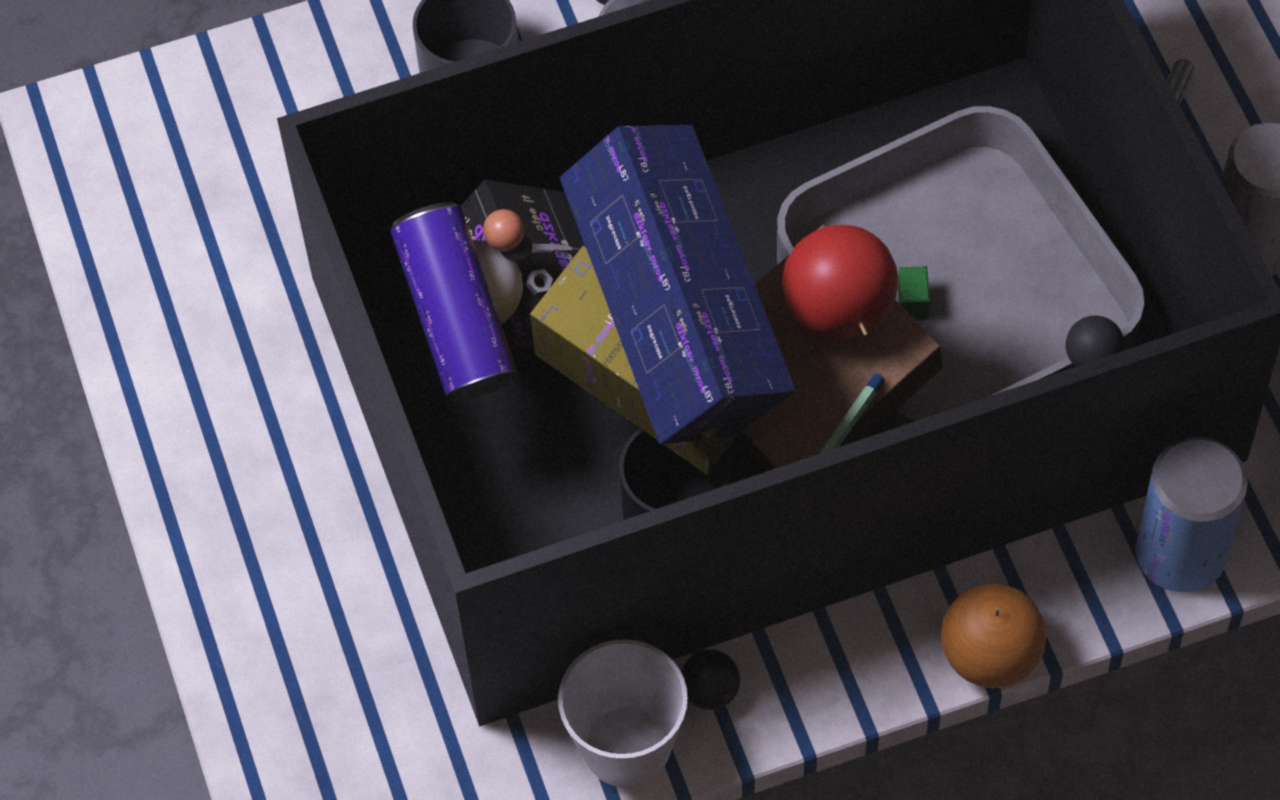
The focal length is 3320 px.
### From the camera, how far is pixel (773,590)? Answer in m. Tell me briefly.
Estimated at 2.35 m.

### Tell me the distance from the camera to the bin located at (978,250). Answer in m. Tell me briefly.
2.54 m from the camera.

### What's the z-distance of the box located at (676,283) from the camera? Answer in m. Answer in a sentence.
The camera is 2.23 m from the box located at (676,283).

